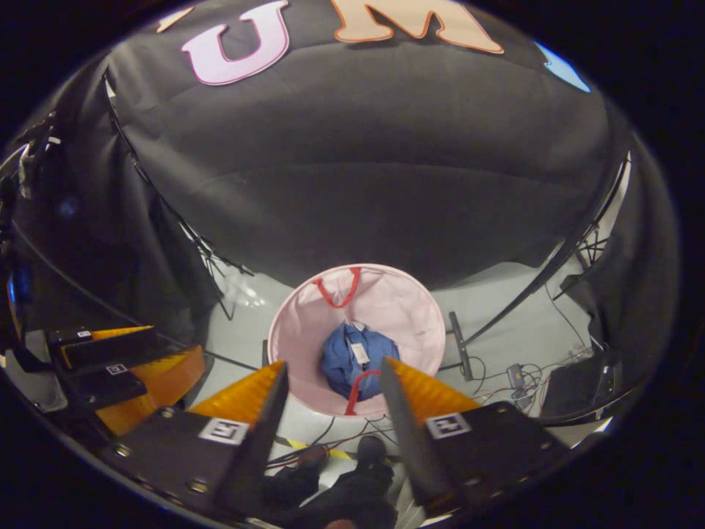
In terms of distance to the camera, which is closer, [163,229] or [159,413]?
[159,413]

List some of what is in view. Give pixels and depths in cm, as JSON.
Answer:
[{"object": "pink hamper", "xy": [306, 338], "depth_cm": 57.9}]

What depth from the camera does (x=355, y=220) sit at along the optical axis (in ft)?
2.100

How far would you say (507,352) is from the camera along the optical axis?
71.2 cm

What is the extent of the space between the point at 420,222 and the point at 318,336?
453 millimetres

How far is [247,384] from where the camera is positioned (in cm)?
10.5

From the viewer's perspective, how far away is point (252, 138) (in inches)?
17.39

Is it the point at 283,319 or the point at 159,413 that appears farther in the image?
the point at 283,319

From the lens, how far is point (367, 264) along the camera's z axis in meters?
0.535

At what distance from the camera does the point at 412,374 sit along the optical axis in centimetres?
12.4

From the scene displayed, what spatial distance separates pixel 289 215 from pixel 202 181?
0.301 meters

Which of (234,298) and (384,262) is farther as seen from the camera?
(234,298)

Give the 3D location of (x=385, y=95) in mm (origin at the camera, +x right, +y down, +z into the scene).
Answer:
(75, -373, 343)

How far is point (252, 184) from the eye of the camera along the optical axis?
0.558m

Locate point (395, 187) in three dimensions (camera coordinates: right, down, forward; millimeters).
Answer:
(106, -208, 530)

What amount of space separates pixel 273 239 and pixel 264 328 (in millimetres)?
481

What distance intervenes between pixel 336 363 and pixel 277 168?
608 mm

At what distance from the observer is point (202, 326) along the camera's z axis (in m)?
0.946
